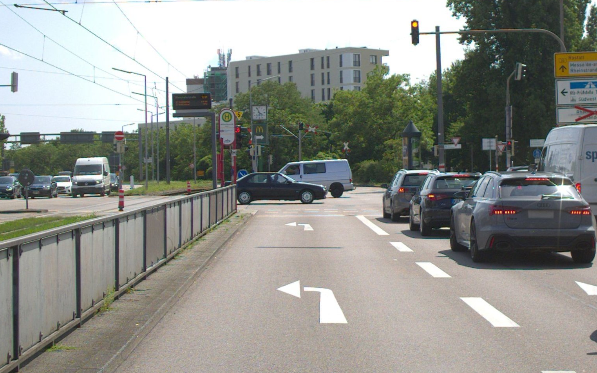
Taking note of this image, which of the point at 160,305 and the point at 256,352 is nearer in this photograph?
the point at 256,352

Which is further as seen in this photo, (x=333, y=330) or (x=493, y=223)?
(x=493, y=223)

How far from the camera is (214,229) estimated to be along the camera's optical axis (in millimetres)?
27998

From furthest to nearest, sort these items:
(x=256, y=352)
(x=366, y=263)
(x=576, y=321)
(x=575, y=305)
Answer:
(x=366, y=263), (x=575, y=305), (x=576, y=321), (x=256, y=352)

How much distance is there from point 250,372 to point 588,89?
39.1m

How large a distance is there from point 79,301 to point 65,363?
173cm

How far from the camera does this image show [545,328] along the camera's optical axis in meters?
12.7

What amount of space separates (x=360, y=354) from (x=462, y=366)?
1.15m

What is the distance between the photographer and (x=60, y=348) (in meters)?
10.4

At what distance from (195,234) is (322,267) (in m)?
4.03

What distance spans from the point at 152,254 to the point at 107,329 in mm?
5099

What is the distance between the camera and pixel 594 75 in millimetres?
47433

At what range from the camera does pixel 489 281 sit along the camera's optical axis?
1752 centimetres

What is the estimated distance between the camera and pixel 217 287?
16636 millimetres

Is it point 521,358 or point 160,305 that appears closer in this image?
point 521,358

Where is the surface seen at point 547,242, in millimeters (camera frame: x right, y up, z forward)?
(3832, -859, 20626)

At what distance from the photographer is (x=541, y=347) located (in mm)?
11343

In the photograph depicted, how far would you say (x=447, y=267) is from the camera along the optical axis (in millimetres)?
19810

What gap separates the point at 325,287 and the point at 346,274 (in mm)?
1997

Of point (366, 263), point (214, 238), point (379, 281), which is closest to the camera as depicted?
point (379, 281)

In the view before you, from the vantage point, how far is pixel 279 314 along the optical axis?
1378 cm

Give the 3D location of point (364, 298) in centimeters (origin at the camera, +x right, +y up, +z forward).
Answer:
(76, -128, 1537)

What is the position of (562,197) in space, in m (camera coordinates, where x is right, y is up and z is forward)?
(4.08, -0.17, 20.67)
